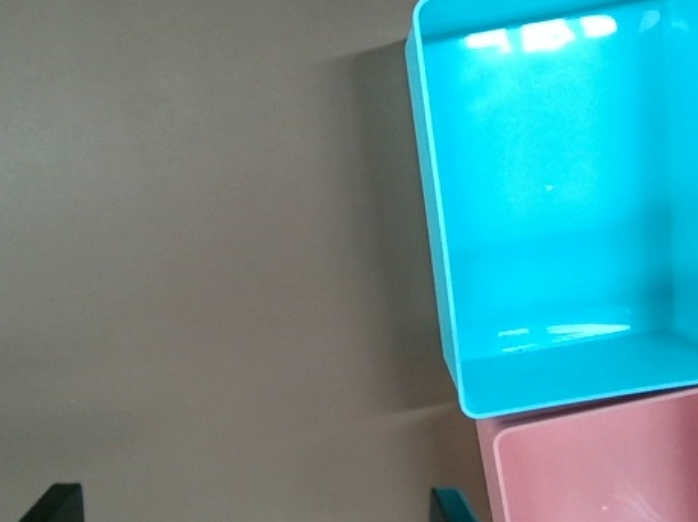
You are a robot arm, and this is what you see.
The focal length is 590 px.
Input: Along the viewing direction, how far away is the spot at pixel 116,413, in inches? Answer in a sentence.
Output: The estimated depth of the spot at pixel 116,413 from the camera is 21.9 inches.
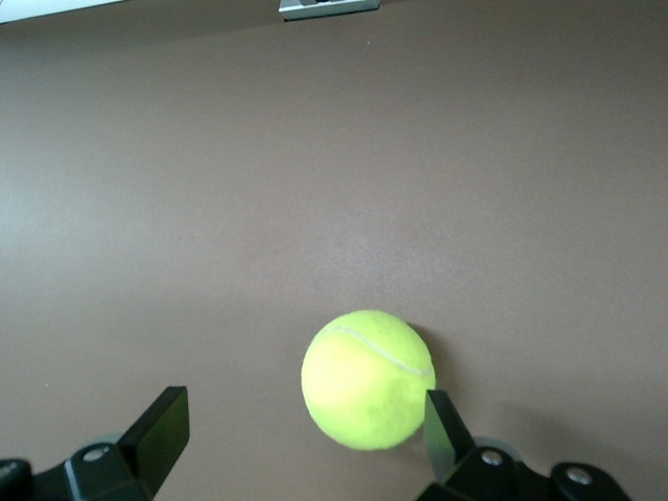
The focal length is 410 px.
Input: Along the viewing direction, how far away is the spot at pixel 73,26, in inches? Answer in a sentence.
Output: The estimated depth of the spot at pixel 73,26 from the camera is 15.9 inches.
